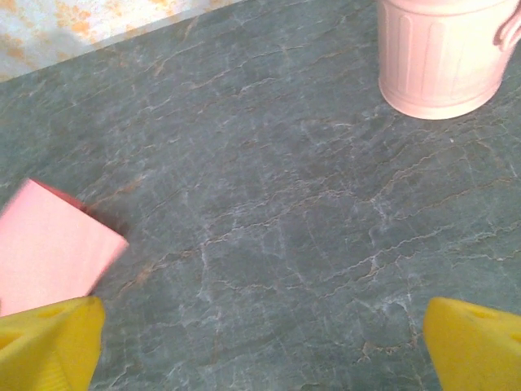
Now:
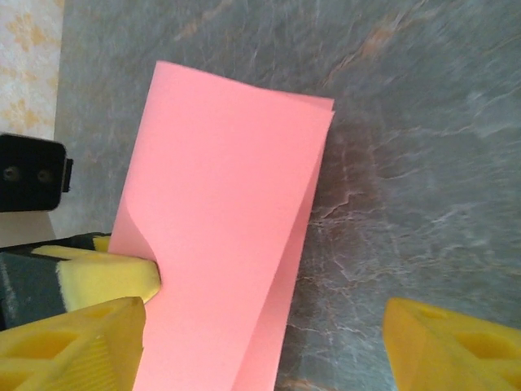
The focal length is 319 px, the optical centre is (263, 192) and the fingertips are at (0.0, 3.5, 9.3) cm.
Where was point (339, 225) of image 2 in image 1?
[119, 389]
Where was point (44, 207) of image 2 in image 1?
out of view
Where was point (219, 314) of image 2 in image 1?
out of view
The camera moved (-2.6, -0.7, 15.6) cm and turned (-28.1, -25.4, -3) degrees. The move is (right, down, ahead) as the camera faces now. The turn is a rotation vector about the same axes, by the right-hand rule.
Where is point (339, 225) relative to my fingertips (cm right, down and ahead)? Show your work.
In image 1: (119, 389)
Lens distortion: small
Without the rotation = (119, 389) rotated by (28.1, 25.4, 3) degrees = (276, 200)
Shift in x = 276 - 339 = -63 px
Pixels from centre = 276 - 263 = 13 px
Depth = (focal length * move right - pixels from centre * move ahead) / shift = (319 * (-2.6) - 13 * 15.6) / (-63) = (-829.4 - 202.8) / (-63) = -1032.2 / (-63) = 16.4 cm
Right of the camera = (x - centre x) * depth / focal length = (339 - 263) * 16.4 / 319 = 3.9 cm
Down from the camera = (y - centre y) * depth / focal length = (225 - 192) * 16.4 / 319 = 1.7 cm
Offset = (right, down, depth) - fingertips = (3.9, 1.7, 16.4) - (0.0, 3.5, 9.3) = (3.9, -1.8, 7.1) cm
Would closing now pinch that exact spot? no
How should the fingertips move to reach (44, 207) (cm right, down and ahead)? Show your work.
In image 1: out of view, so can't triangulate
Estimated depth ~ 18.8 cm
Right of the camera ~ -13.1 cm
Down from the camera ~ 0.9 cm
Offset = (right, down, depth) - fingertips = (-13.1, 0.9, 18.8) - (0.0, 3.5, 9.3) = (-13.1, -2.6, 9.5) cm
Would closing now pinch that exact spot? no
